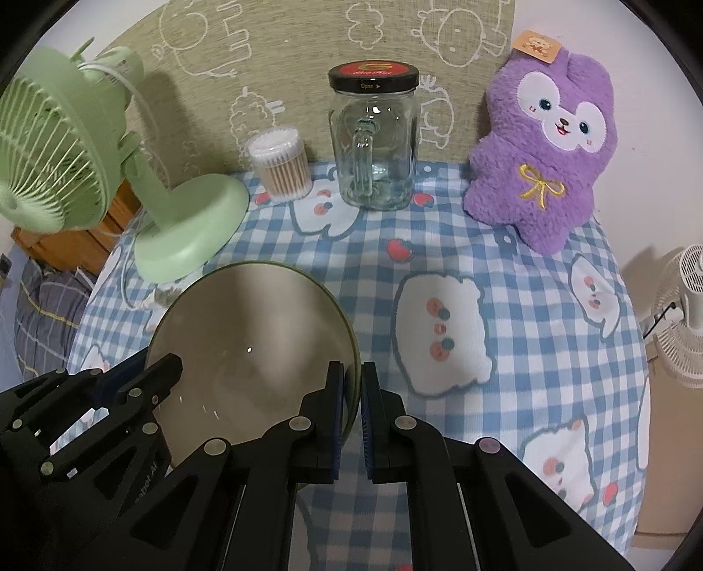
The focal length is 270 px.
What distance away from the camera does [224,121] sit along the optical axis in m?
0.255

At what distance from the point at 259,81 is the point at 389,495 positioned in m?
0.395

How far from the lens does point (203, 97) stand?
21.9 cm

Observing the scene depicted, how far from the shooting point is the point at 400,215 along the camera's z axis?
25.5 centimetres

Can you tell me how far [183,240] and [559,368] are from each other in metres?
0.381

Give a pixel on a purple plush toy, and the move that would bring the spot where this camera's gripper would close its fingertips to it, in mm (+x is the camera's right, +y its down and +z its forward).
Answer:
[545,154], offset (158, -156, 23)

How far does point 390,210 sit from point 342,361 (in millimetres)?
182

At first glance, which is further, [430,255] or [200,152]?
[200,152]

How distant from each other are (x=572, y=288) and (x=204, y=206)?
402 mm

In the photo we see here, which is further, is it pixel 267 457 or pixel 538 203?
pixel 538 203

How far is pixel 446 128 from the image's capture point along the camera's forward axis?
24.8 centimetres

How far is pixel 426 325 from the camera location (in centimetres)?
19.9

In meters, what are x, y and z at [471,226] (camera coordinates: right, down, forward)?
(0.120, -0.074, 0.242)

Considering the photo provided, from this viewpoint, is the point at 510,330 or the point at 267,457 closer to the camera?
the point at 267,457

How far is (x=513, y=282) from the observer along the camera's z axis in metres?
0.209

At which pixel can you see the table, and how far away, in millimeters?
(549, 352), 176 millimeters

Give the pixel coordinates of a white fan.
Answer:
[686,316]

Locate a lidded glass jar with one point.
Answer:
[374, 141]

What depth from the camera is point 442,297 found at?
209 millimetres

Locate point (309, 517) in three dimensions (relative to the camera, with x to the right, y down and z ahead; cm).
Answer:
(-2.7, 14.6, 14.0)

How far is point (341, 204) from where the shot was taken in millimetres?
272
